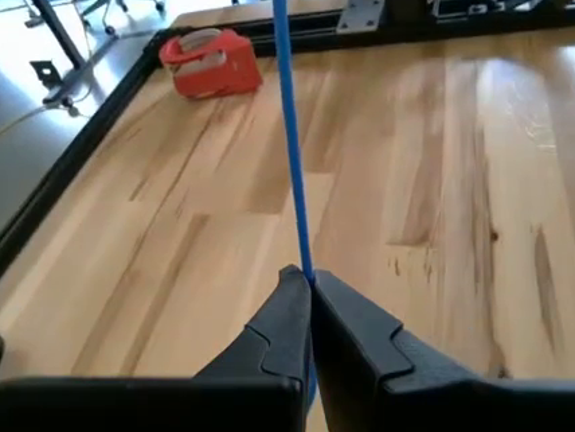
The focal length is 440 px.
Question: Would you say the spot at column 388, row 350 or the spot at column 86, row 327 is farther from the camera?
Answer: The spot at column 86, row 327, it's more distant.

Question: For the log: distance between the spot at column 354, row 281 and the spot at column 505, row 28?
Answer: Around 34.7 centimetres.

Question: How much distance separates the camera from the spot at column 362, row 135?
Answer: 42.8 centimetres.

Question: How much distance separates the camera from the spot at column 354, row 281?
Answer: Looks like 32.5 centimetres.

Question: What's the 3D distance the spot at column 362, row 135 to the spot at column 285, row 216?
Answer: I'd say 11.7 centimetres.

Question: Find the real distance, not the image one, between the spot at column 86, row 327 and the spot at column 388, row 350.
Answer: Around 34.4 centimetres, point to point.

